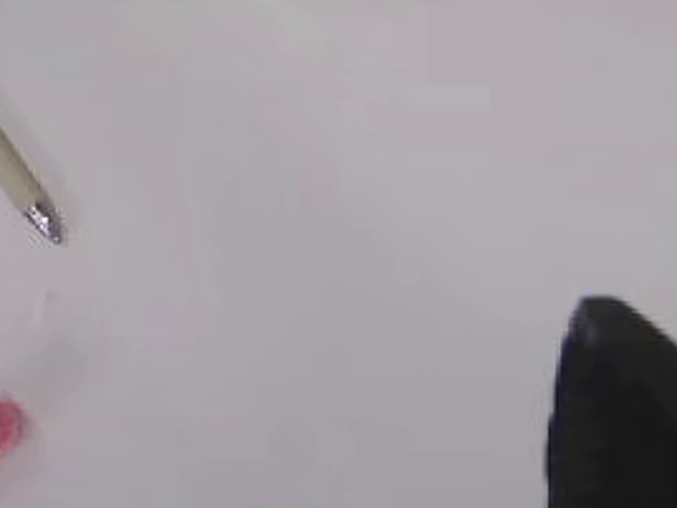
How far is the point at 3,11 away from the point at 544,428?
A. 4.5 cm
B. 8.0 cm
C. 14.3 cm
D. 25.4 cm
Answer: D
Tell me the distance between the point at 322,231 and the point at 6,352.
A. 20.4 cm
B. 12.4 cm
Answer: B
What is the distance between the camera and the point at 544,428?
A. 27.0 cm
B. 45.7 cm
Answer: B
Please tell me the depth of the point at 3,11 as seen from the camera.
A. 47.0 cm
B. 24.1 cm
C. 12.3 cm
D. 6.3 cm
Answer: A
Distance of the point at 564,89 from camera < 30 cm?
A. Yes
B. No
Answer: B
